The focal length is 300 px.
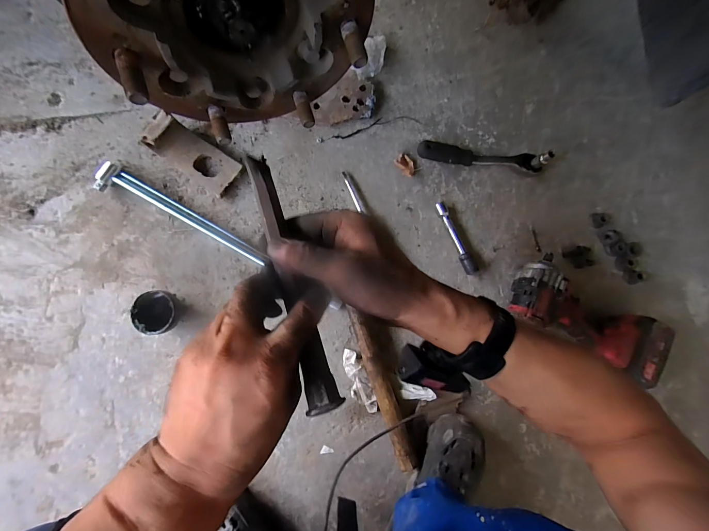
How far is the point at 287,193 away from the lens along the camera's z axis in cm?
57.0

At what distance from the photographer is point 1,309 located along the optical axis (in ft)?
1.67

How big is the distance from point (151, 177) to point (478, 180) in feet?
2.03

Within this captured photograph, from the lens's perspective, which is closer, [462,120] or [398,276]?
[398,276]

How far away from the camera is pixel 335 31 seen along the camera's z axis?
0.784 ft

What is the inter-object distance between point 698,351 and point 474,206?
518 mm

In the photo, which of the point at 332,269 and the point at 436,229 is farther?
the point at 436,229

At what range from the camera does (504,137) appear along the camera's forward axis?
62.0cm

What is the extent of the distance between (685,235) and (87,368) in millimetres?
1118

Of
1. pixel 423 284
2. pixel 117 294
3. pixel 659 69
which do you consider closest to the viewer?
pixel 423 284

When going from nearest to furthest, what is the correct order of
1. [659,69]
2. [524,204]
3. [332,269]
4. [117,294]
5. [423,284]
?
[332,269], [423,284], [659,69], [117,294], [524,204]

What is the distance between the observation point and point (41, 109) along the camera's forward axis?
550mm

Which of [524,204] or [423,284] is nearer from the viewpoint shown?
[423,284]

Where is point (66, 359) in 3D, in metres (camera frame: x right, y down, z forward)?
(-0.481, 0.156, 0.505)

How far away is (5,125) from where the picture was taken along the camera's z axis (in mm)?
539

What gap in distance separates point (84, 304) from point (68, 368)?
0.11 m

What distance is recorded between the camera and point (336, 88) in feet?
1.94

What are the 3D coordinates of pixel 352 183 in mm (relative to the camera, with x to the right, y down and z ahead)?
(-3, -158, 581)

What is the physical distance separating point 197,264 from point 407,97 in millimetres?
521

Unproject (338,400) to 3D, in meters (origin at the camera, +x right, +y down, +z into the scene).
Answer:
(-0.011, 0.090, 0.202)

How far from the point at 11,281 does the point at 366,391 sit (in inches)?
24.97

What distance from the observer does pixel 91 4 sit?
0.17 meters

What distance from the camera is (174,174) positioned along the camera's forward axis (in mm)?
557
